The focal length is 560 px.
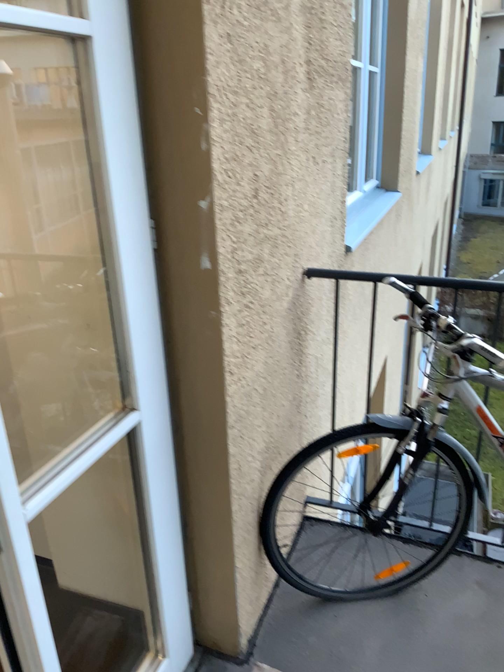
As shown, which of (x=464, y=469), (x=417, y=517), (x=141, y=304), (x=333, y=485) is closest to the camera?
(x=141, y=304)

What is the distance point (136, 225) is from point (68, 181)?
34 cm

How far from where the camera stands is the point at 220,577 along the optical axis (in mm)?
1647

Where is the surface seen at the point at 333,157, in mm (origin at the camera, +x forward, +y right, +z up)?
(2340, 345, 715)

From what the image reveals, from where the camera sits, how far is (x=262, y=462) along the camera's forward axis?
1.81 m

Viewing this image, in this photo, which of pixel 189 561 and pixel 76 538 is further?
pixel 76 538

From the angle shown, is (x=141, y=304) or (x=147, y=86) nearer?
(x=147, y=86)

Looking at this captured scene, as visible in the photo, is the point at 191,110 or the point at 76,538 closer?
the point at 191,110

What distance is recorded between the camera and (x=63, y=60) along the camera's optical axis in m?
1.24

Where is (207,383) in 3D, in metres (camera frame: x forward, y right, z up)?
(1.40, -0.11, -0.14)

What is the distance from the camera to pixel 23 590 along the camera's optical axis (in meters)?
1.01

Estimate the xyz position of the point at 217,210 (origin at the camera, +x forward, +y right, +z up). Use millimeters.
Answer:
(1274, -75, 270)

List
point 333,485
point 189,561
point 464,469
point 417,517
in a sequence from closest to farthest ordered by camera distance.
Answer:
point 189,561 → point 464,469 → point 417,517 → point 333,485

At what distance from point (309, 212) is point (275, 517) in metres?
1.09

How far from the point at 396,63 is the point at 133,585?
372 centimetres

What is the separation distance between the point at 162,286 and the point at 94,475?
30.2 inches

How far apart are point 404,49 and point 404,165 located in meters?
0.80

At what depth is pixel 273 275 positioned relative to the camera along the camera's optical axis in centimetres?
173

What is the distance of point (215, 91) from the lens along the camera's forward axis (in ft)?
3.93

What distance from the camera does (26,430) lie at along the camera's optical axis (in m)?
1.77

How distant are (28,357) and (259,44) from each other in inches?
44.0

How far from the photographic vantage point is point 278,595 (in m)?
1.89

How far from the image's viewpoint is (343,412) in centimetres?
311
